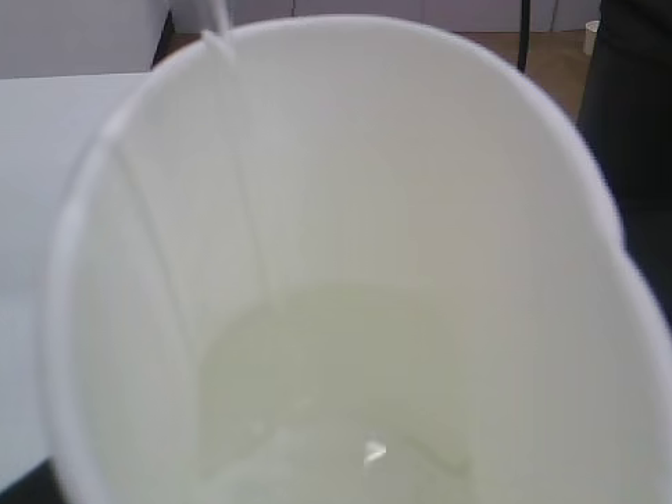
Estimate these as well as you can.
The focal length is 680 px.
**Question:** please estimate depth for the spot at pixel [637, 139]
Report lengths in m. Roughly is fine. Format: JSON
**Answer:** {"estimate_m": 0.40}

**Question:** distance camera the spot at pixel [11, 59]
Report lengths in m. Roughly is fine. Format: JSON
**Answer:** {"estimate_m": 1.14}

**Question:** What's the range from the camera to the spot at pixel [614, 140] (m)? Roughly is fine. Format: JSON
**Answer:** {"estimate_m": 0.41}

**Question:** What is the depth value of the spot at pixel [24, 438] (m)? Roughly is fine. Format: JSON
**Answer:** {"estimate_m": 0.32}

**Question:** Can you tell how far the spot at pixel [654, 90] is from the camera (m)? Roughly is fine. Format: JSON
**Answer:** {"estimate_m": 0.37}

